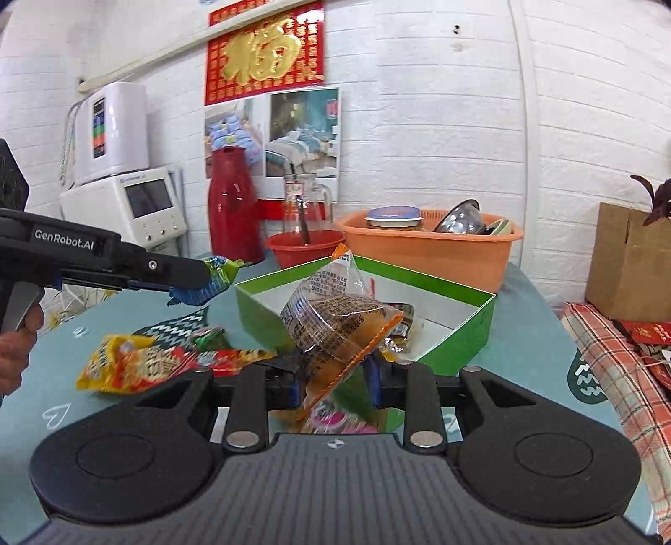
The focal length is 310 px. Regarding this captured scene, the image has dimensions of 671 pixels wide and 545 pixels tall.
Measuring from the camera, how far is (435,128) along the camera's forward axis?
0.624 metres

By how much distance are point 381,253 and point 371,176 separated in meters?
0.284

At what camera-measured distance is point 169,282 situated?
0.150m

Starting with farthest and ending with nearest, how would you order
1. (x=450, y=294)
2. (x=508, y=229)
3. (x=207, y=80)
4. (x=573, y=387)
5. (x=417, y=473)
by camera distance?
(x=207, y=80), (x=508, y=229), (x=450, y=294), (x=573, y=387), (x=417, y=473)

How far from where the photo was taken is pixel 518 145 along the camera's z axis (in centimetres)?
57.7

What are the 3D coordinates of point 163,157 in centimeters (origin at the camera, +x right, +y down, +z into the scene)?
(-55.6, -37.0, 83.5)

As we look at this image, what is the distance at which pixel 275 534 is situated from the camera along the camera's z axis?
0.033 meters

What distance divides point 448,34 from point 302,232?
592mm

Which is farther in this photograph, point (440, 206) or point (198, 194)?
point (198, 194)

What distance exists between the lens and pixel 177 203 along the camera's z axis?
2.773ft

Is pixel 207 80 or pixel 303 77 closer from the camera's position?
pixel 303 77

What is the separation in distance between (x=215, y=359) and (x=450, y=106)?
0.667 meters

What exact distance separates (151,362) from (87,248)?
0.216 metres

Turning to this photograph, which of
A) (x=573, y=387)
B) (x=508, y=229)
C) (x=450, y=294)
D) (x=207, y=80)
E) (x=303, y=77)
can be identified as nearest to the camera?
(x=573, y=387)

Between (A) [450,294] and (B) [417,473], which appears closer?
(B) [417,473]

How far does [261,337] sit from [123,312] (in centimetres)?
32.9

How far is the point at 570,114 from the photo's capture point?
19.85 inches

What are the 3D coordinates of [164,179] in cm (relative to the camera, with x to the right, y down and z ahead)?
(-52.0, -28.1, 80.6)

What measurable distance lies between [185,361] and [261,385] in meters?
0.275

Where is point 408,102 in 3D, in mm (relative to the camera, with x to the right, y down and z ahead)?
(159, -384, 619)

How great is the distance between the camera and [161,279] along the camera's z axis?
0.146 metres

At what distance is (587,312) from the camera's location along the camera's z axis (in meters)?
0.540

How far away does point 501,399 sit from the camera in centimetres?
7.2
